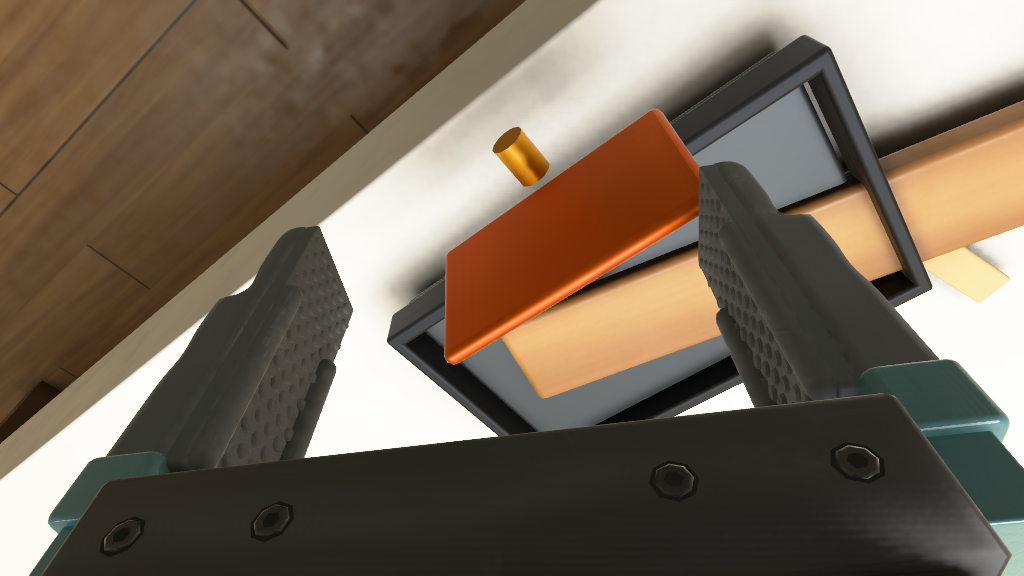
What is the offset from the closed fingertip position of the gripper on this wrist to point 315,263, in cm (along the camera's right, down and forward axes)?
(-4.8, 0.6, -0.8)

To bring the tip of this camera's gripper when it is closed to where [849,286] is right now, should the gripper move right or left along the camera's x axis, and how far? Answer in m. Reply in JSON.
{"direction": "right", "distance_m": 0.054}

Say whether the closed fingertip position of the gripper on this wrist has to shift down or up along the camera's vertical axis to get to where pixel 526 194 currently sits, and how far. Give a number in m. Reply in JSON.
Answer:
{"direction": "up", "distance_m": 0.028}

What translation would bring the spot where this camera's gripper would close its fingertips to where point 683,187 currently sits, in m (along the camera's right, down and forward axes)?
(0.044, -0.014, -0.001)

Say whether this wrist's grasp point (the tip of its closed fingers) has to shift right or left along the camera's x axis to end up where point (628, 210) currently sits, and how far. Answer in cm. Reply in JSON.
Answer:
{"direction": "right", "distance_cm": 3.2}

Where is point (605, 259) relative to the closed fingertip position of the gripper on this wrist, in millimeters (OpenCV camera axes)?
(25, 4, 3)

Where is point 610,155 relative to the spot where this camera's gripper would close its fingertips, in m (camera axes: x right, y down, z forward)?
(0.031, -0.030, 0.031)

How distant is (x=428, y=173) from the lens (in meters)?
0.24

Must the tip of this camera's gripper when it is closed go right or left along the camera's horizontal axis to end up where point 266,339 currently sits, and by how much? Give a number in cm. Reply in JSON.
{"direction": "left", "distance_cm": 4.7}

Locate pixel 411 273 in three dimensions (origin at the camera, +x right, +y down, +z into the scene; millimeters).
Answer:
(-46, -7, 269)

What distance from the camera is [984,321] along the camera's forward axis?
0.29 m

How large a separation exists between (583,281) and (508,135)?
64mm

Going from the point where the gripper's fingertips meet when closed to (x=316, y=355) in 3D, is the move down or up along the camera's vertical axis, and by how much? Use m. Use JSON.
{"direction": "down", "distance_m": 0.027}

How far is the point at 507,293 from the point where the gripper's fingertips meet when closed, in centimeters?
2.4

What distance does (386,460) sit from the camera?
2.69 inches

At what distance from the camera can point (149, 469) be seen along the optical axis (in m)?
0.09

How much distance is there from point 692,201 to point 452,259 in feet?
0.30

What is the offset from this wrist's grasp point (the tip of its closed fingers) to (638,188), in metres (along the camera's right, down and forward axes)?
(0.035, -0.016, 0.011)

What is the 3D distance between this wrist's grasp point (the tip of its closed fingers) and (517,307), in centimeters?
2.2

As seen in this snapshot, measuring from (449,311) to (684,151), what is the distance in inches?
3.36
